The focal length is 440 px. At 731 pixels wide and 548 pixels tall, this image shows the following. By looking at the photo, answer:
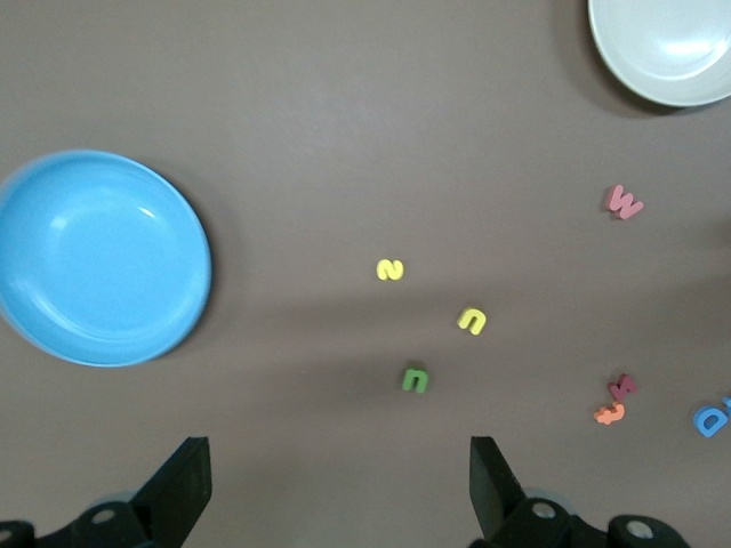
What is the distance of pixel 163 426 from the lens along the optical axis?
0.46m

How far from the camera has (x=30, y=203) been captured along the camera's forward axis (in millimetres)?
399

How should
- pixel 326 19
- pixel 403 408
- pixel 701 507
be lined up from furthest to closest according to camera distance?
pixel 701 507, pixel 403 408, pixel 326 19

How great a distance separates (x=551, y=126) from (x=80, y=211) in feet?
1.48

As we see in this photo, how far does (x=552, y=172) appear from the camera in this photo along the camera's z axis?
1.414 feet

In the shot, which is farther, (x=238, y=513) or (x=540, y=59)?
(x=238, y=513)

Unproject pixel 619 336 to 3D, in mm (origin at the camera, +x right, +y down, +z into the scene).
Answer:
(265, 61, 465)

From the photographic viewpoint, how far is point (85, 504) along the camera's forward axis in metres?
0.47

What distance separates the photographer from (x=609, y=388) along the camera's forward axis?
472 mm

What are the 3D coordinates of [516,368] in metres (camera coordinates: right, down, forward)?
(0.156, 0.094, 0.465)

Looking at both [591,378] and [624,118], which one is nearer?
[624,118]

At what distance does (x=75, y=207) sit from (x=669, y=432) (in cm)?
65.8

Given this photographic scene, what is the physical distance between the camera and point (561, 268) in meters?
0.45

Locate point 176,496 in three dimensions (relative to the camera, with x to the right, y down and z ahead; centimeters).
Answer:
(-5.4, 6.1, 12.4)

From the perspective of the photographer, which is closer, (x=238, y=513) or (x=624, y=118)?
(x=624, y=118)

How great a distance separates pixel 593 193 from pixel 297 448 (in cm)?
40.0

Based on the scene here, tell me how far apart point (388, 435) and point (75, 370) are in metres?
0.33

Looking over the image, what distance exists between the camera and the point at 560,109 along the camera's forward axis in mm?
421

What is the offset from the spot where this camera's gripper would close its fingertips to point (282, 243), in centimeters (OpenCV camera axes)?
(-7.3, -9.6, 26.5)

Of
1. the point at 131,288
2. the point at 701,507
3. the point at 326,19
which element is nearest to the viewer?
the point at 326,19

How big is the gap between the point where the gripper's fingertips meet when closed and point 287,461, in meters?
0.34

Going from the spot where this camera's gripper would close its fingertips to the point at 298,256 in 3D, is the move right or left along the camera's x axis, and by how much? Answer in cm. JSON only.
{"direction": "left", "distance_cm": 5.8}

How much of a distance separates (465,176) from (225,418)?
1.132 ft

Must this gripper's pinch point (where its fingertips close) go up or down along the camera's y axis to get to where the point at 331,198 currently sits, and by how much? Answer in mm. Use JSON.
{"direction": "up", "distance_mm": 140}

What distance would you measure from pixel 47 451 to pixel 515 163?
0.56 metres

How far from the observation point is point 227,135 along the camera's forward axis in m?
0.41

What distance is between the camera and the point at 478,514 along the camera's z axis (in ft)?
0.46
